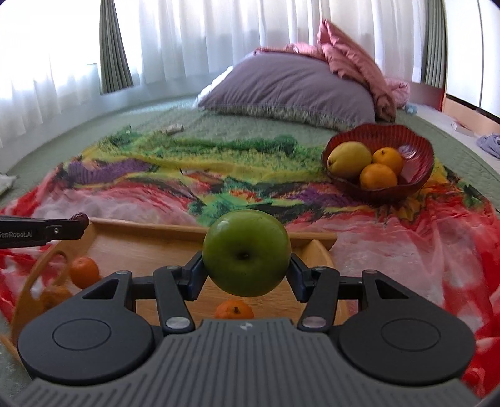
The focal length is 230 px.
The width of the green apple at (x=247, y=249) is 4.5 cm.
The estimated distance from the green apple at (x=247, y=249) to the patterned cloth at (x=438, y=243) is 28.6 cm.
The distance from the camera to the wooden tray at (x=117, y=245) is 28.9 cm.
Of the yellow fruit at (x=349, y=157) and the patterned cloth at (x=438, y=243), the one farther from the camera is the yellow fruit.
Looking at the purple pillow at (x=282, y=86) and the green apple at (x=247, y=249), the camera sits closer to the green apple.
